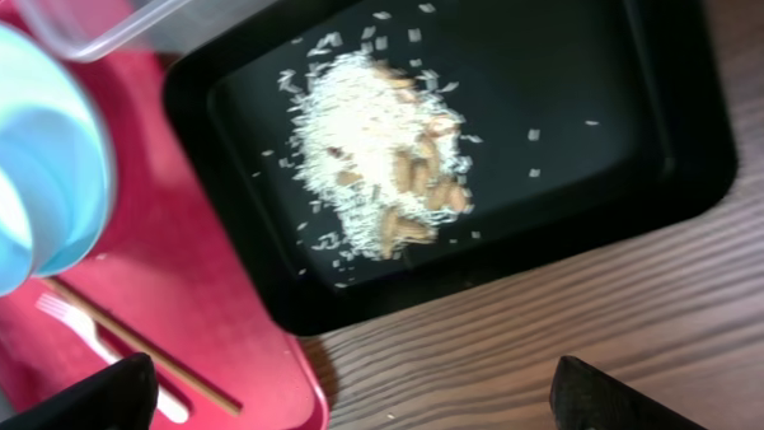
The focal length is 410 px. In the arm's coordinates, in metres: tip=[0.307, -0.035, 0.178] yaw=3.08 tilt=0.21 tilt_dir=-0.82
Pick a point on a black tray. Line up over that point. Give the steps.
Black tray: at (562, 60)
Where the gripper would land: (397, 199)
Error right in the image: about 0.090 m
Error up in the image: about 0.084 m
Image right, in the arm's axes = (cos(yaw), sin(yaw)) = (cos(3.08), sin(3.08)) = (-0.998, 0.062)
Image up, in the arm's axes = (-sin(yaw), cos(yaw)) = (-0.062, -0.998)
Move = error right * image right + error up * image up = 0.090 * (-0.998, 0.062) + 0.084 * (-0.062, -0.998) = (-0.095, -0.078) m
Goal = tip + move = (0.307, -0.035) + (-0.095, -0.078) = (0.212, -0.113) m
Distance to move = sqrt((-0.095)^2 + (-0.078)^2) = 0.123 m
Lined up before moving (within 0.02 m)? 0.123 >= 0.02, so no
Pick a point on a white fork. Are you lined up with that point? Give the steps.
White fork: at (68, 313)
Where the gripper would land: (397, 199)
Error right in the image: about -0.276 m
Error up in the image: about -0.114 m
Image right, in the arm's axes = (cos(yaw), sin(yaw)) = (cos(3.08), sin(3.08)) = (-0.998, 0.062)
Image up, in the arm's axes = (-sin(yaw), cos(yaw)) = (-0.062, -0.998)
Move = error right * image right + error up * image up = -0.276 * (-0.998, 0.062) + (-0.114) * (-0.062, -0.998) = (0.283, 0.097) m
Goal = tip + move = (0.307, -0.035) + (0.283, 0.097) = (0.590, 0.062) m
Distance to move = sqrt(0.283^2 + 0.097^2) = 0.299 m
Lined up (within 0.02 m)? 0.299 >= 0.02, so no
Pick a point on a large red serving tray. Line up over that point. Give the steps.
Large red serving tray: at (160, 274)
Where the gripper would land: (397, 199)
Error right in the image: about -0.185 m
Error up in the image: about -0.072 m
Image right, in the arm's axes = (cos(yaw), sin(yaw)) = (cos(3.08), sin(3.08)) = (-0.998, 0.062)
Image up, in the arm's axes = (-sin(yaw), cos(yaw)) = (-0.062, -0.998)
Move = error right * image right + error up * image up = -0.185 * (-0.998, 0.062) + (-0.072) * (-0.062, -0.998) = (0.189, 0.060) m
Goal = tip + move = (0.307, -0.035) + (0.189, 0.060) = (0.496, 0.025) m
Distance to move = sqrt(0.189^2 + 0.060^2) = 0.198 m
Lined up before moving (within 0.02 m)? 0.198 >= 0.02, so no
